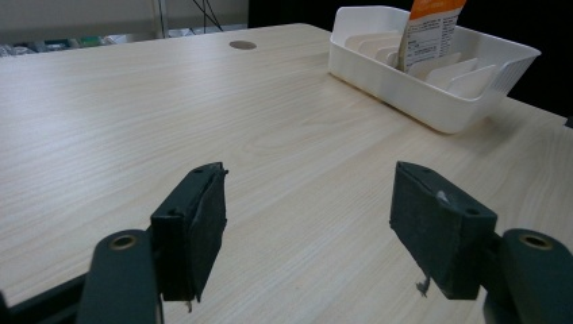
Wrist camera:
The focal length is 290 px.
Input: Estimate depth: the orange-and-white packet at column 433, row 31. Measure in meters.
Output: Maybe 0.356 meters.
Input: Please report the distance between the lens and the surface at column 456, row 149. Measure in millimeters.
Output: 331 millimeters, roughly.
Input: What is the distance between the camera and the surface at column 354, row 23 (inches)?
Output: Somewhere near 17.6 inches.
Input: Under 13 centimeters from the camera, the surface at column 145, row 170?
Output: No.
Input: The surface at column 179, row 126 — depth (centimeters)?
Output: Somewhere near 30.3 centimeters.
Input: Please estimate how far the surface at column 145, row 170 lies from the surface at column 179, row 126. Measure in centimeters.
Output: It comes to 7.3 centimeters.
